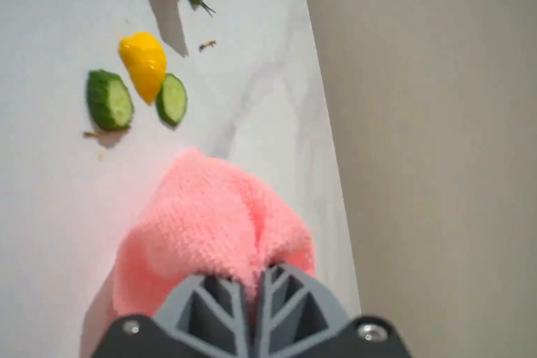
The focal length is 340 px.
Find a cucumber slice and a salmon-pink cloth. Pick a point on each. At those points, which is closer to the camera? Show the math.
Cucumber slice: pixel (111, 106), depth: about 14.9 cm
Salmon-pink cloth: pixel (214, 220), depth: about 10.8 cm
Depths: 10.8 < 14.9
Closer: salmon-pink cloth
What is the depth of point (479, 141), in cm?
81.3
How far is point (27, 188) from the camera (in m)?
0.115
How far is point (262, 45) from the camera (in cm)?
40.2
